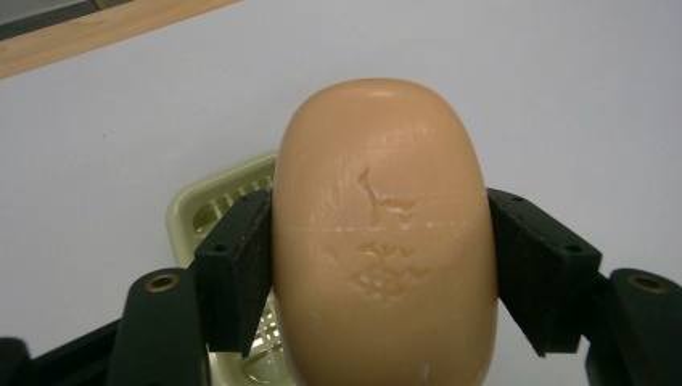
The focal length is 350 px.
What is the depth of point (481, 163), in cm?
23.3
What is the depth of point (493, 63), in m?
0.272
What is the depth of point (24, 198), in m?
0.224
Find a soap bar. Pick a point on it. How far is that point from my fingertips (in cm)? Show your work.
Where the fingertips would meet: at (372, 213), depth ≈ 11.2 cm
Soap bar: at (385, 246), depth ≈ 7.3 cm
Ahead = object depth - fingertip depth = 7.3 - 11.2 = -3.9 cm
Right of the fingertips ≈ -0.1 cm
Down from the fingertips ≈ 0.5 cm
Total distance = sqrt(ahead^2 + right^2 + down^2) = sqrt((-3.9)^2 + (-0.1)^2 + 0.5^2) = 3.9 cm
